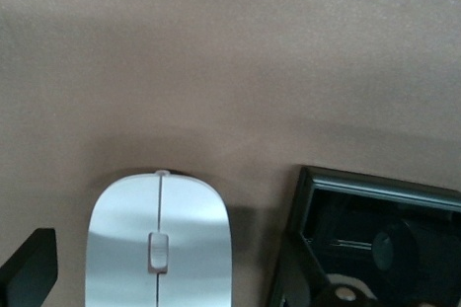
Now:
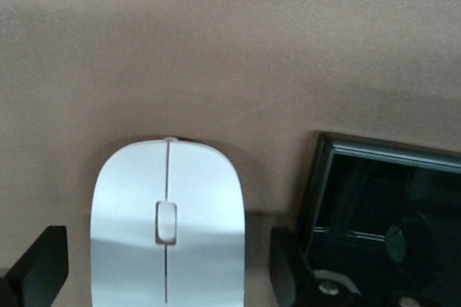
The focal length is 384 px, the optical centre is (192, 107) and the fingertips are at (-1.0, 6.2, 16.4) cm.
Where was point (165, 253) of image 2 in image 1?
[157, 281]
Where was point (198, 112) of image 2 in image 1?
[189, 146]
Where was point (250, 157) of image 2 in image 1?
[237, 188]
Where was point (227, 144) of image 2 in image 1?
[216, 176]
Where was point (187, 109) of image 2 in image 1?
[178, 143]
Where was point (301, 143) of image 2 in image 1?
[284, 175]
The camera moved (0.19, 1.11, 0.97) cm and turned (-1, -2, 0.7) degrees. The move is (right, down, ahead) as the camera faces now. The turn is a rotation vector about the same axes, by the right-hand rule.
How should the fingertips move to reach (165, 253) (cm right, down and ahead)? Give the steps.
Match in image 1: (157, 281)
Lens distortion: small
Corrected for the turn = (157, 281) rotated by (1, 2, -0.7) degrees = (173, 273)
Disparity in y = 273 − 253 = 20 px
Pixels from centre = 273 − 107 = 166 px
Depth = (focal length × move down − pixels from centre × move ahead) / disparity = (384 × 1.11 − 166 × 0.97) / 20 = (426.24 − 161.02) / 20 = 265.22 / 20 = 13.3 cm
Right of the camera = (x − centre x) × depth / focal length = (165 − 192) × 13.3 / 384 = -0.9 cm
Down from the camera = (y − centre y) × depth / focal length = (253 − 107) × 13.3 / 384 = 5.1 cm
From the fingertips = (right, down, depth) − fingertips = (-0.9, 5.1, 13.3) − (-1.0, 6.2, 16.4) = (0.1, -1.1, -3.1) cm
If I closed now, would that point be between the fingertips? maybe
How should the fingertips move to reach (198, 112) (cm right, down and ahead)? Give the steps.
Match in image 1: (189, 146)
Lens distortion: small
Corrected for the turn = (189, 146) rotated by (1, 2, -0.7) degrees = (203, 139)
Disparity in y = 139 − 112 = 27 px
Pixels from centre = 139 − 107 = 32 px
Depth = (focal length × move down − pixels from centre × move ahead) / disparity = (384 × 1.11 − 32 × 0.97) / 27 = (426.24 − 31.04) / 27 = 395.2 / 27 = 14.6 cm
Right of the camera = (x − centre x) × depth / focal length = (198 − 192) × 14.6 / 384 = 0.2 cm
Down from the camera = (y − centre y) × depth / focal length = (112 − 107) × 14.6 / 384 = 0.2 cm
From the fingertips = (right, down, depth) − fingertips = (0.2, 0.2, 14.6) − (-1.0, 6.2, 16.4) = (1.2, -6.0, -1.8) cm
If I closed now, would that point be between the fingertips? no
